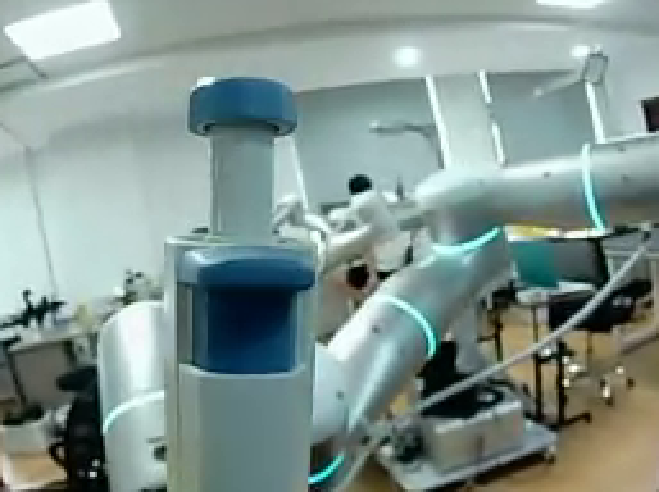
how far apart the surface at (x=388, y=147) and the surface at (x=103, y=34)
Reply in plain English. -> I'd say 3.33 meters.
I need the actual distance from the surface at (x=78, y=57) to the surface at (x=39, y=395), not the on-screen one. Reply in plain English. -> That's roughly 2.61 meters.
Please give distance of the surface at (x=357, y=254) from the surface at (x=491, y=234). Reply in plain English. -> The distance is about 1.16 meters.
What distance separates the surface at (x=39, y=395) from the camera? Reply in plain English. -> 3.72 meters or so.
Estimate the distance from the camera to the surface at (x=78, y=57). Reply in plain English. -> 3.27 meters.
Estimate how far from the lens the surface at (x=103, y=34) is. Reply in plain English. -> Roughly 2.93 meters.
Estimate the distance from the camera to the surface at (x=357, y=254). Reply in plain English. -> Around 1.85 meters.
